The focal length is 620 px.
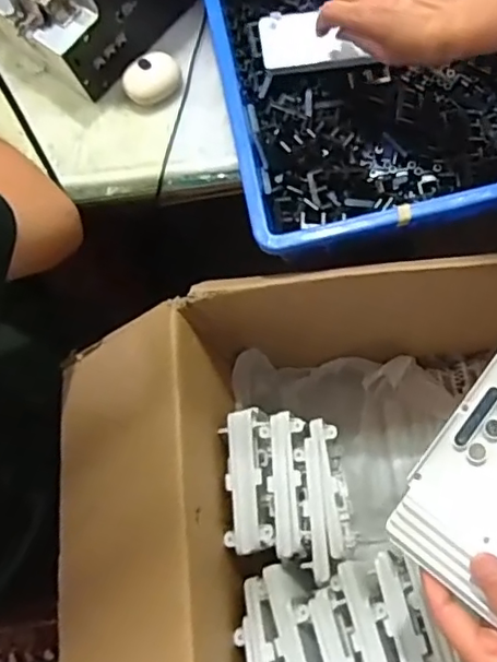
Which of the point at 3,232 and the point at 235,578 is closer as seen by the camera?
the point at 3,232

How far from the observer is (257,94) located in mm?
612

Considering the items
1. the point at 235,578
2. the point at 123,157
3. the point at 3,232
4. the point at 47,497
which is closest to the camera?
the point at 3,232

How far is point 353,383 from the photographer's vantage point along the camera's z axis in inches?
30.18

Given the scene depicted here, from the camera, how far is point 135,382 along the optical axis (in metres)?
0.574

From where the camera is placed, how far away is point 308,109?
1.965 ft

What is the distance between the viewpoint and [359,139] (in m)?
0.597

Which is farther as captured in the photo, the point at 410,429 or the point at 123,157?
the point at 410,429

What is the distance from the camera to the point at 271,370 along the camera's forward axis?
77.9cm

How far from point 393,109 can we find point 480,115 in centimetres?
8.5

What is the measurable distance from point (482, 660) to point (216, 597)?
278mm

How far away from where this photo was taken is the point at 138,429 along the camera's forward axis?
1.847 feet

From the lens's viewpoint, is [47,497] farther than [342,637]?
Yes

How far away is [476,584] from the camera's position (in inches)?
13.86

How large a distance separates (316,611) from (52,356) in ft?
1.339

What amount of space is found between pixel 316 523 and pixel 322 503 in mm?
19

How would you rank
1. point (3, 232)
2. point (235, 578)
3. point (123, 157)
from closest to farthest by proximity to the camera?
point (3, 232)
point (235, 578)
point (123, 157)

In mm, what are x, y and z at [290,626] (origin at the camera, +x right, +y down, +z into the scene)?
(39, 253, 543)

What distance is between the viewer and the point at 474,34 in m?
0.449

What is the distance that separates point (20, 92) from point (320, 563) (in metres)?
0.561

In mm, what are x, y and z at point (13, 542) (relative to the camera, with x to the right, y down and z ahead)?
(-228, 210, 675)

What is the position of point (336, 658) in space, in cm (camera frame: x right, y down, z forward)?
(7.8, 27.6, 52.9)

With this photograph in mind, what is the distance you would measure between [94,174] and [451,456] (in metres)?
0.458
